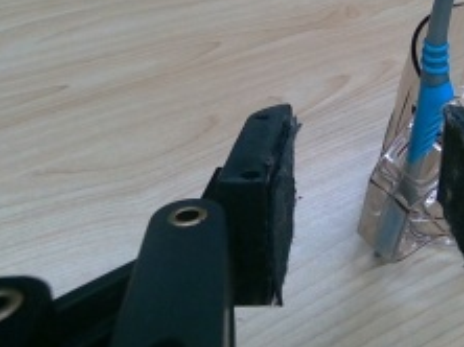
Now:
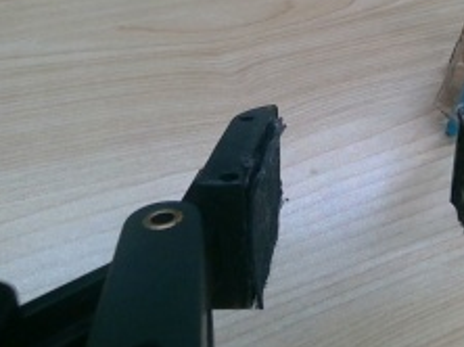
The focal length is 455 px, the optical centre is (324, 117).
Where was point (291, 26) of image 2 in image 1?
[215, 146]
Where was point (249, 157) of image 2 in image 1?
on the gripper
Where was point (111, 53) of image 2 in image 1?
[26, 206]
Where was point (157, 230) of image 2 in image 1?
on the gripper
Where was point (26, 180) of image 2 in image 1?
out of view
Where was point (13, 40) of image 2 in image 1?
out of view
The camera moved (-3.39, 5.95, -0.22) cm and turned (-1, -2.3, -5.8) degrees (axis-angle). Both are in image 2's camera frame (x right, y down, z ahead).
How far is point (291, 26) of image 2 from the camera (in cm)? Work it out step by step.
In image 1: (215, 146)
Lens distortion: small
Without the rotation = (215, 146) rotated by (1, 2.3, 5.8) degrees = (232, 128)
Disparity in y = 128 − 26 = 102 px
Pixels from centre = 128 − 117 = 11 px
Depth = (focal length × move down − pixels from centre × move ahead) / disparity = (455 × 5.95 − 11 × (-0.22)) / 102 = (2707.25 − (-2.42)) / 102 = 2709.67 / 102 = 26.6 cm
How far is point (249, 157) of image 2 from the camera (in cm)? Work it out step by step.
In image 1: it moves with the camera, so can't triangulate
Estimated depth ≈ 8.2 cm
